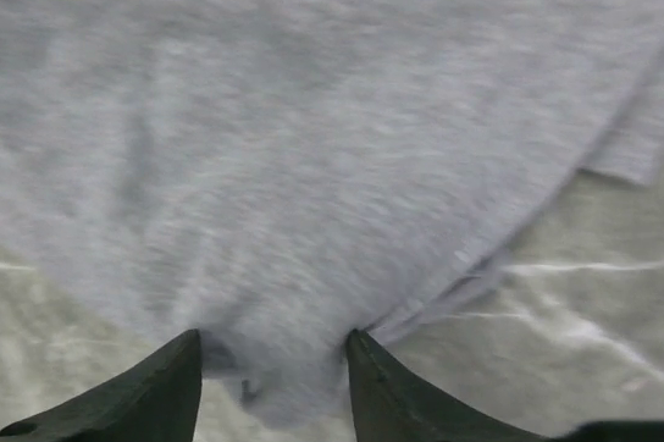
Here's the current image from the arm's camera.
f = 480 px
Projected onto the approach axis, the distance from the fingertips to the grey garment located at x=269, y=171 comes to 5.7 centimetres.
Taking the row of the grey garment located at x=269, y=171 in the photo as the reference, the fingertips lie below it.
